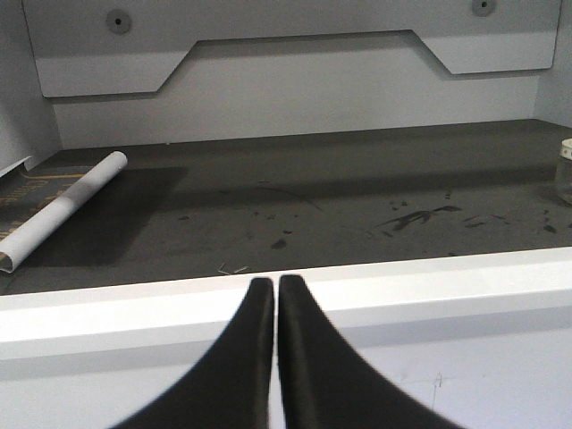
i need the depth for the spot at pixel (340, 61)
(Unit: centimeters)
It's 107.2cm away.
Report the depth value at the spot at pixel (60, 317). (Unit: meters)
Looks like 0.380m.
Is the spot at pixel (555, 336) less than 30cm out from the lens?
no
